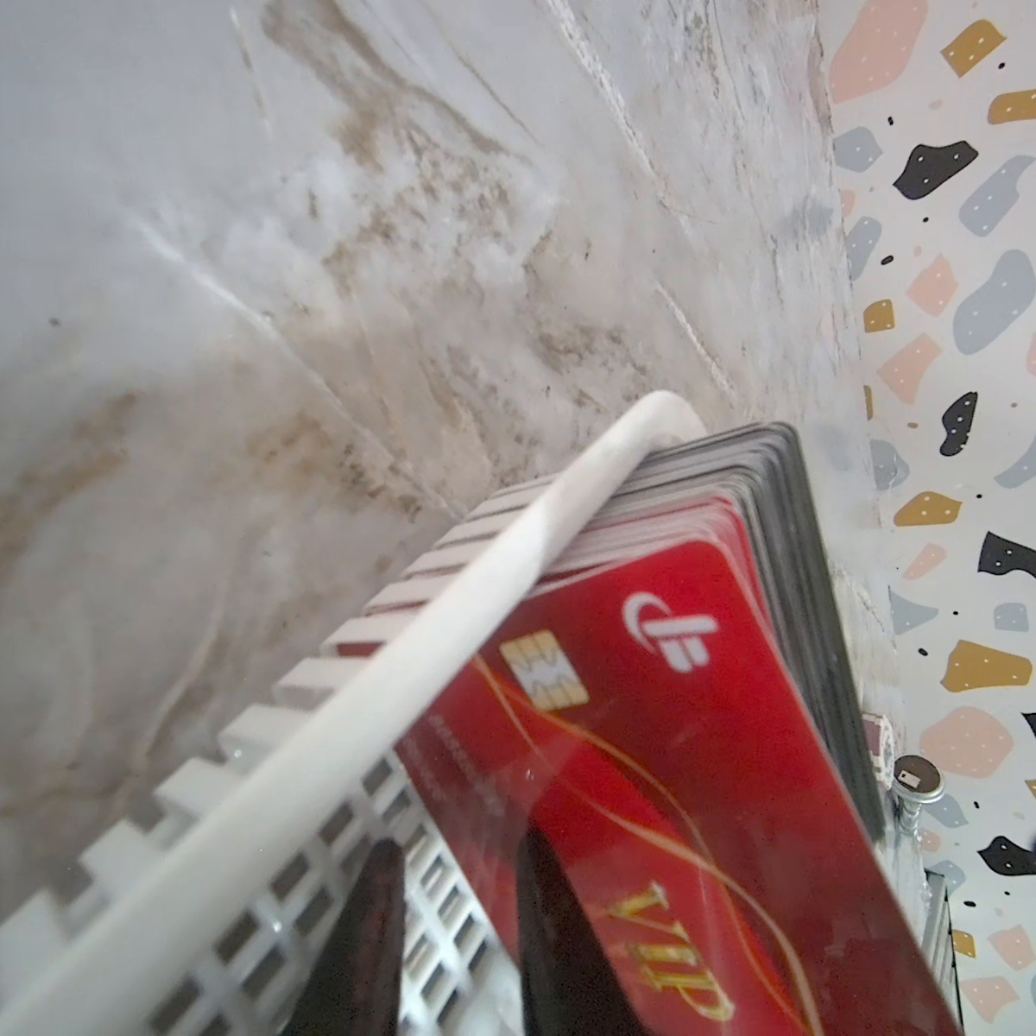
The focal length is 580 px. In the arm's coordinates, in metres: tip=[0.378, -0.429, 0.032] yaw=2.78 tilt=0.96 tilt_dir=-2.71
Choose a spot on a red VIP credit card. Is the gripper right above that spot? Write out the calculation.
Red VIP credit card: at (622, 721)
Where the gripper would land: (449, 863)
Offset right in the image ≈ -0.002 m
Offset up in the image ≈ 0.025 m
Image right, in the arm's axes = (cos(yaw), sin(yaw)) = (cos(2.78), sin(2.78)) = (-0.935, 0.354)
Image up, in the arm's axes = (-sin(yaw), cos(yaw)) = (-0.354, -0.935)
Move = offset right · image right + offset up · image up = -0.002 · (-0.935, 0.354) + 0.025 · (-0.354, -0.935) = (-0.007, -0.024) m
New position = tip + move = (0.378, -0.429) + (-0.007, -0.024) = (0.371, -0.453) m
Distance to move = √((-0.007)² + (-0.024)²) = 0.025 m
Lined up (within 0.02 m)? 0.025 ≥ 0.02, so no
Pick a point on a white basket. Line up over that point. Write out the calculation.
White basket: at (220, 976)
Where the gripper would land: (449, 863)
Offset right in the image ≈ -0.035 m
Offset up in the image ≈ -0.007 m
Image right, in the arm's axes = (cos(yaw), sin(yaw)) = (cos(2.78), sin(2.78)) = (-0.935, 0.354)
Image up, in the arm's axes = (-sin(yaw), cos(yaw)) = (-0.354, -0.935)
Move = offset right · image right + offset up · image up = -0.035 · (-0.935, 0.354) + (-0.007) · (-0.354, -0.935) = (0.035, -0.006) m
New position = tip + move = (0.378, -0.429) + (0.035, -0.006) = (0.413, -0.435) m
Distance to move = √(0.035² + (-0.006)²) = 0.036 m
Lined up before moving (within 0.02 m)? 0.036 ≥ 0.02, so no
